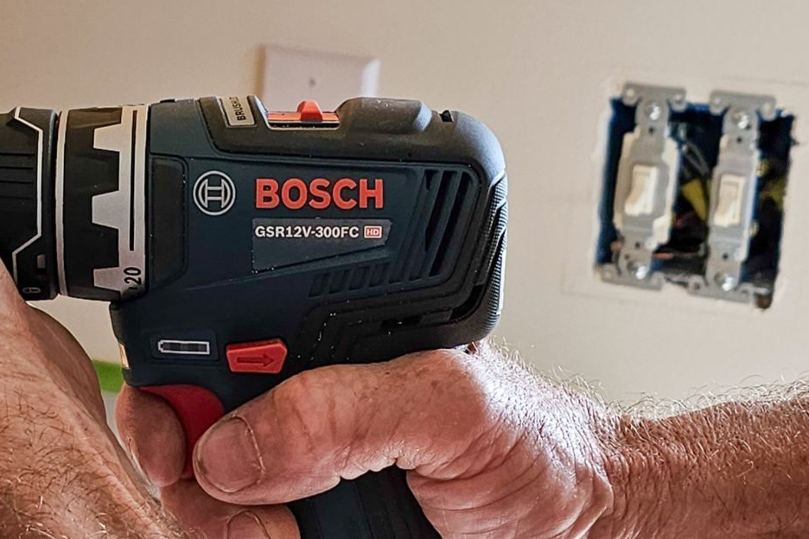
Physically, the bosch logo text at [320, 193] is about 1.5 inches in length.
The physical width of the drywall cutout at [691, 193] comes out to 4.2 inches.
In the comparison between the drywall cutout at [691, 193] and the bosch logo text at [320, 193], the closer to the camera is the bosch logo text.
In camera coordinates, the drill trigger at [190, 412] has a depth of 23.4 inches.
